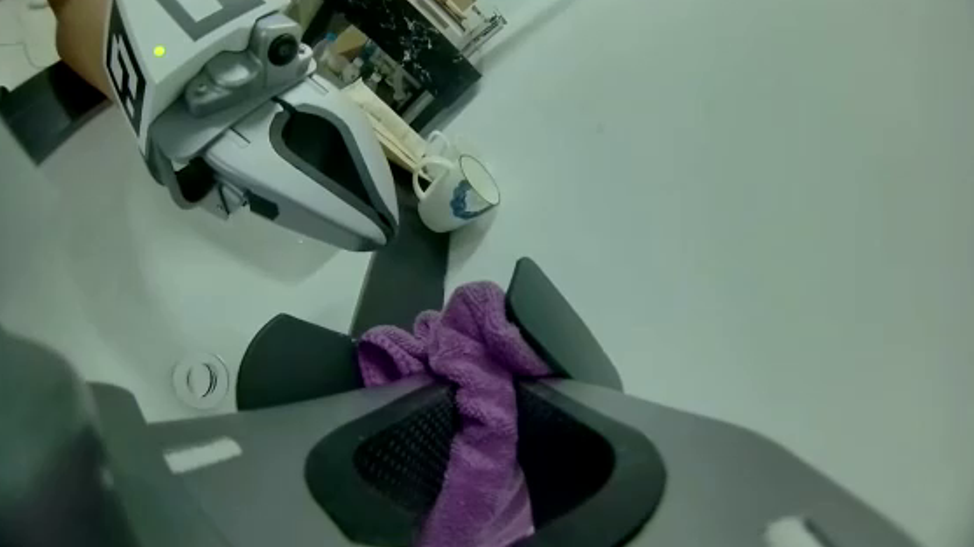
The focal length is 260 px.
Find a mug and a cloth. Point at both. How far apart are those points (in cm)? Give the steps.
Mug: at (462, 191), depth ≈ 30.0 cm
Cloth: at (469, 343), depth ≈ 10.2 cm
Gap in the image plane ≈ 10.0 cm
Depth gap = 30.0 − 10.2 = 19.8 cm
Straight-line distance = √(gap in the image plane² + depth gap²) = √(10.0² + 19.8²) = 22.2 cm
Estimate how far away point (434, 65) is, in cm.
63.7
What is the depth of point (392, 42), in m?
0.583
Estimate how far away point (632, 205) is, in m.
0.212
